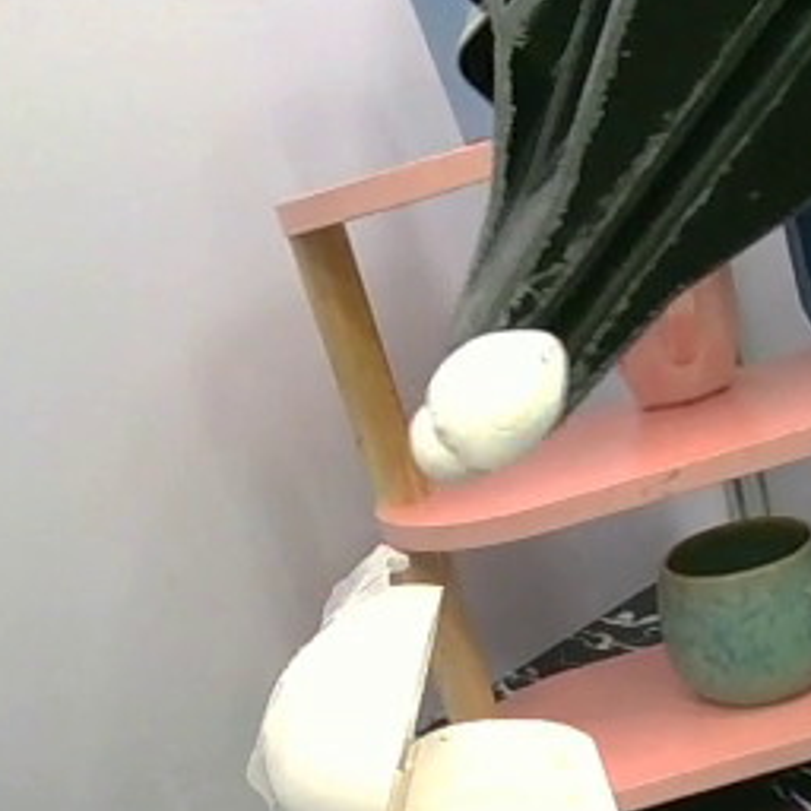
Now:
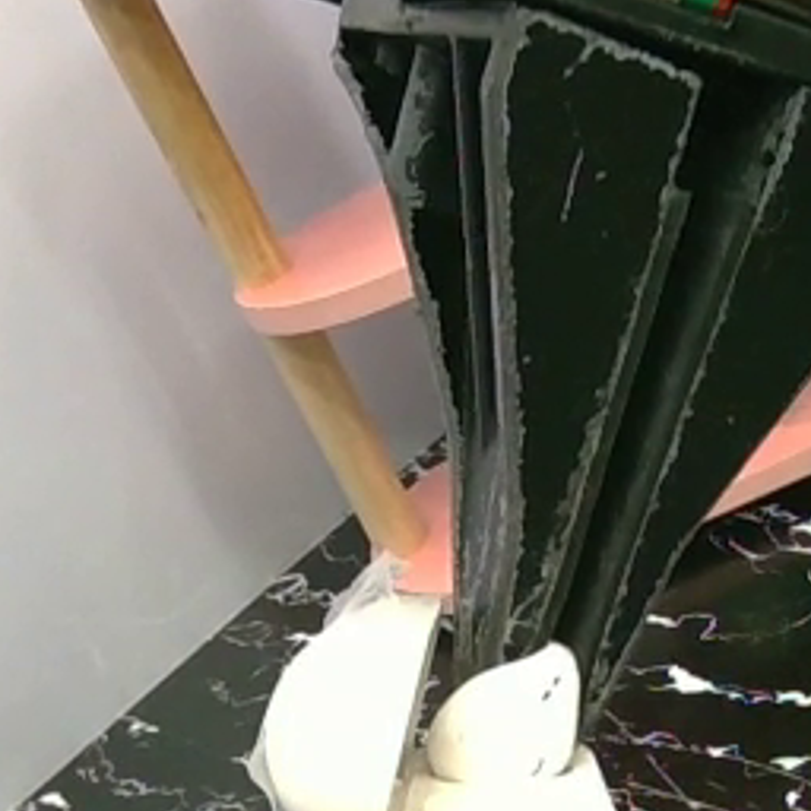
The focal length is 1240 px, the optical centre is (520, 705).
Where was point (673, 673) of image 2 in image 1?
out of view
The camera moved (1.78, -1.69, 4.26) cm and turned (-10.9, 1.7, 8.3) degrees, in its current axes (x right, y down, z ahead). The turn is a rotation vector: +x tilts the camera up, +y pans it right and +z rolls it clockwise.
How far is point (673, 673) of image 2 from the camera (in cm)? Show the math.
Match in image 1: out of view, so can't triangulate
Estimated depth ≈ 57.4 cm
